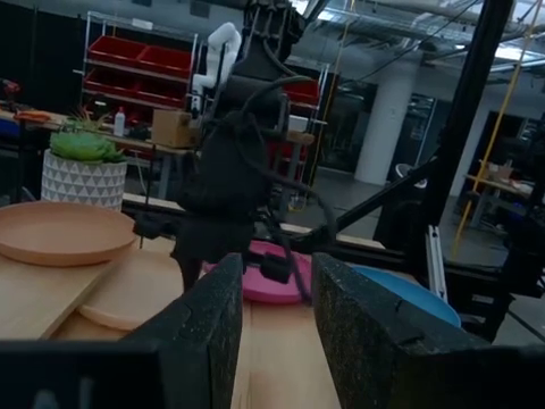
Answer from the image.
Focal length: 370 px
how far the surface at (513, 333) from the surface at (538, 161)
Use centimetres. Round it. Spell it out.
One hundred eighty-four centimetres
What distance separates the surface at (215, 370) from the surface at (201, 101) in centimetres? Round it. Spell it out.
Two hundred ninety-six centimetres
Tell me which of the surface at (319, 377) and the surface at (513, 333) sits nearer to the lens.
The surface at (319, 377)
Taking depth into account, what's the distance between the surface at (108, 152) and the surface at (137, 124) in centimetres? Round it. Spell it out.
Two hundred eighty-five centimetres
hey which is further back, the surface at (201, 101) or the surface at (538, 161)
The surface at (538, 161)
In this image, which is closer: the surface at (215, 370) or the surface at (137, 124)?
The surface at (215, 370)
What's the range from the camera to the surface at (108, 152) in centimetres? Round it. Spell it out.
Sixty centimetres
